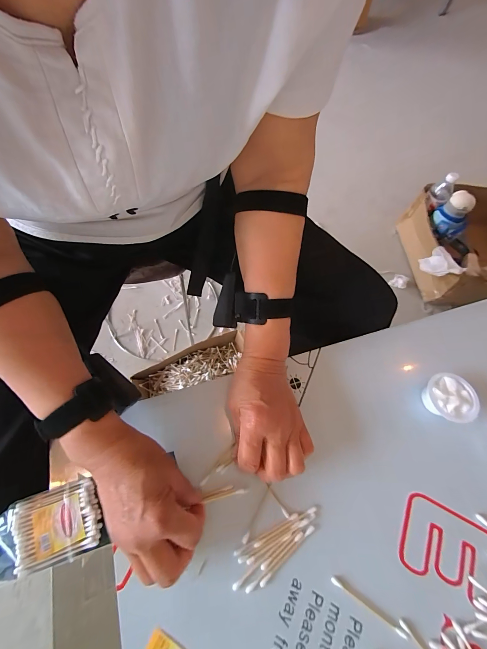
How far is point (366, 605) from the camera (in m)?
0.26
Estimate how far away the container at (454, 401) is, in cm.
33.6
